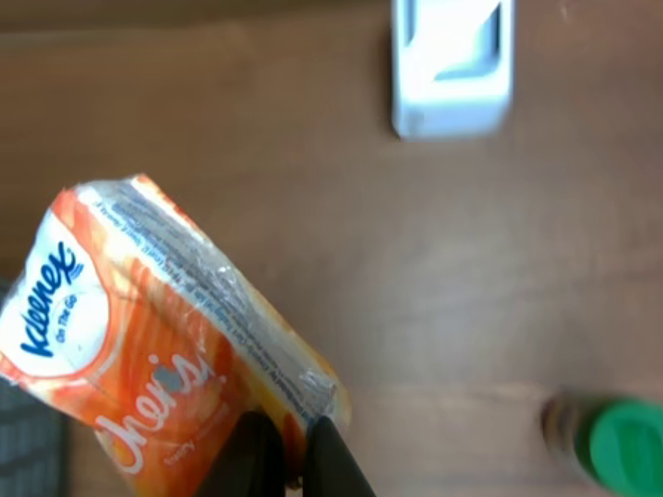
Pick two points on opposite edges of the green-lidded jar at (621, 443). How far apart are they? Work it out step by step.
Real span ~ 6.2 cm
Edges: (601, 484), (643, 400)
Span in the image = sqrt((643 - 601)**2 + (484 - 400)**2) = 94 px
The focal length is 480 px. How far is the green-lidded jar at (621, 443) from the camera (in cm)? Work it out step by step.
Distance from the camera = focal length * real span / span in the image = 480 * 6.2 / 94 = 31.7 cm
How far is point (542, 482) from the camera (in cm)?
39.3
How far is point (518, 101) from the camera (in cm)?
43.7
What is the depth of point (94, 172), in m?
0.492
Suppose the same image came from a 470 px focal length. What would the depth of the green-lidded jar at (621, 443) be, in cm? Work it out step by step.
Distance from the camera = focal length * real span / span in the image = 470 * 6.2 / 94 = 31.0 cm
